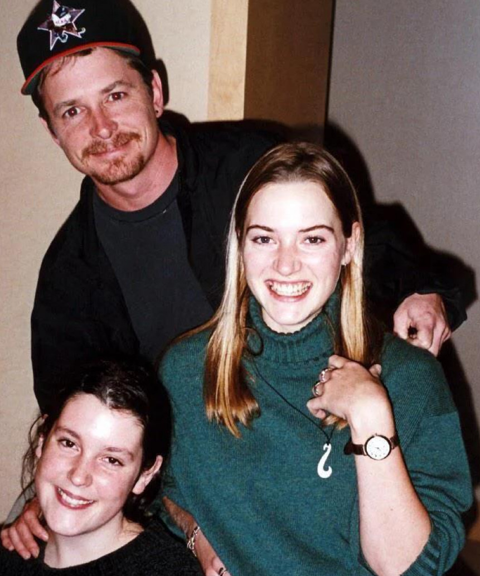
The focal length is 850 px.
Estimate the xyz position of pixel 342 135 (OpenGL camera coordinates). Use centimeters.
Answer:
(38, 56, -316)

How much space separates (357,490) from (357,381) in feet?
0.61

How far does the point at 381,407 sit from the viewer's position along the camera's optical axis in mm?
1288

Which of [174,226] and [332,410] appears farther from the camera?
[174,226]

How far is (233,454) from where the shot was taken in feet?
4.80

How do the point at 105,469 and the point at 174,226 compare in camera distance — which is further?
the point at 174,226

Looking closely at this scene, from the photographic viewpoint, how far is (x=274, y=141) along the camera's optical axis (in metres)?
1.86

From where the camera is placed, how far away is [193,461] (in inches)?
59.1

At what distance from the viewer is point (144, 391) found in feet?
4.92

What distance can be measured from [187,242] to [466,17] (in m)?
1.63

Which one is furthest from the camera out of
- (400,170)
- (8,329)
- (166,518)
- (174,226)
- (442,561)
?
(400,170)

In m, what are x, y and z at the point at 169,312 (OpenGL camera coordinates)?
(-0.16, -0.05, -1.90)

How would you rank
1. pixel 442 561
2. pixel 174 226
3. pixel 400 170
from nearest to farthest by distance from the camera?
pixel 442 561
pixel 174 226
pixel 400 170

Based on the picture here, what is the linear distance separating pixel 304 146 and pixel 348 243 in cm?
18

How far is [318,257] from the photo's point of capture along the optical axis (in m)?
1.40

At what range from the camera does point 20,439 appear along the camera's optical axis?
2.36 meters

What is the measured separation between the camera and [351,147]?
316cm

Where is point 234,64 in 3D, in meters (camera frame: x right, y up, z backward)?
(-0.01, 0.50, -1.94)

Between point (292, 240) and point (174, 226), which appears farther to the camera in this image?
point (174, 226)

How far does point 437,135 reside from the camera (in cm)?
305

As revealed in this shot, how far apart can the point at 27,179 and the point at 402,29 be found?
1.52 meters

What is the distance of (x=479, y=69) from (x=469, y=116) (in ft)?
0.52

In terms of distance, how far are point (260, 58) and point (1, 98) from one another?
2.27 feet
